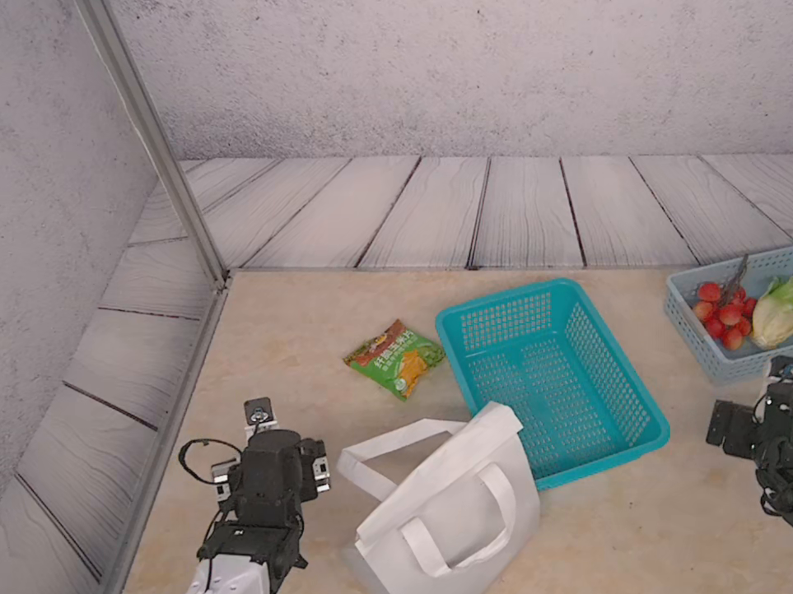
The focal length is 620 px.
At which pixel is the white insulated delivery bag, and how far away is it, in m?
(471, 498), 0.713 m
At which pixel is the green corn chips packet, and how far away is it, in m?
(398, 359), 1.047 m
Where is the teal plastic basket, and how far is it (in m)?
(540, 355), 1.110 m
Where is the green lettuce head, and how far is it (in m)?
(790, 305), 1.087 m
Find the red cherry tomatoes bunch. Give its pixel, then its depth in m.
(727, 315), 1.094 m
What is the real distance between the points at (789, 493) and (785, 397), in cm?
10.5
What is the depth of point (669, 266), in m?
1.27
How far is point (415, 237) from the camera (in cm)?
121.6
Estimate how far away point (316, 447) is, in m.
0.84
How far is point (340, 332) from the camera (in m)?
1.14
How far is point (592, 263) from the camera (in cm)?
127.0
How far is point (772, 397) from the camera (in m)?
0.73
